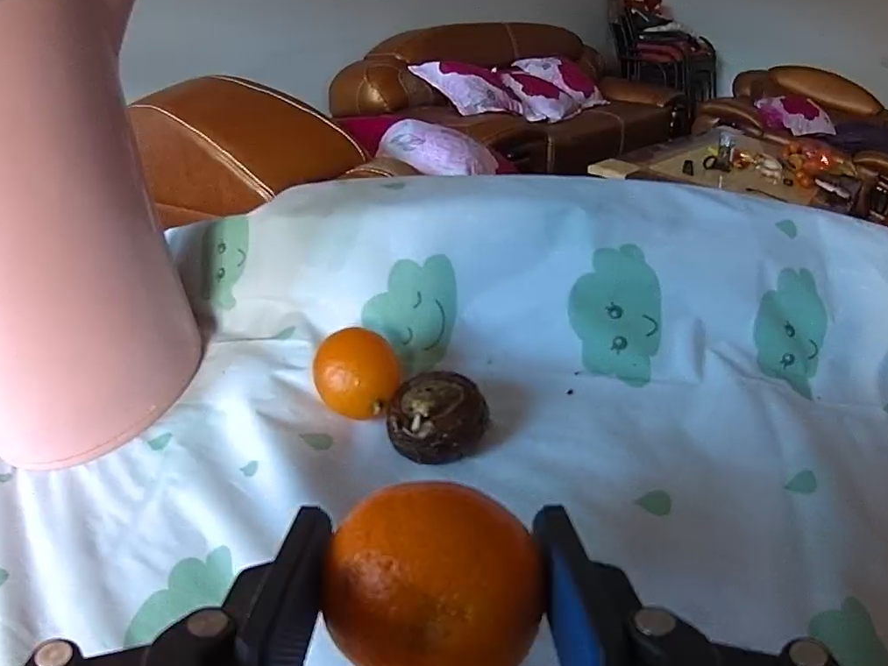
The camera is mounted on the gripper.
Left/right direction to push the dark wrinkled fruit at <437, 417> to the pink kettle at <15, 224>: left.
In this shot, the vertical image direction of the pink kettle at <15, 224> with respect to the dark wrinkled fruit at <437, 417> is up.
